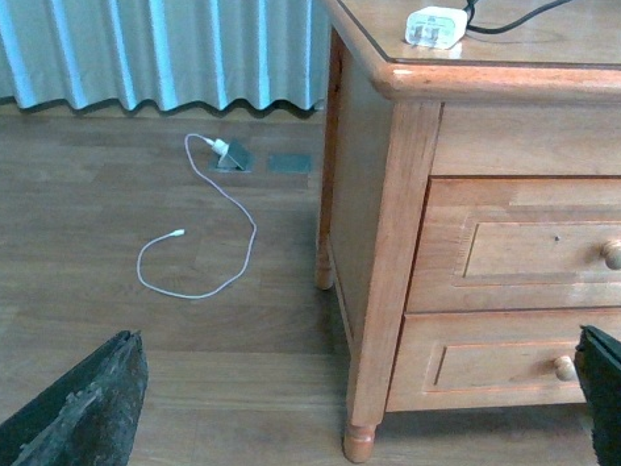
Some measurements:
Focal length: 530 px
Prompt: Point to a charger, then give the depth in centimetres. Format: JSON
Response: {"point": [433, 26], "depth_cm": 40.0}

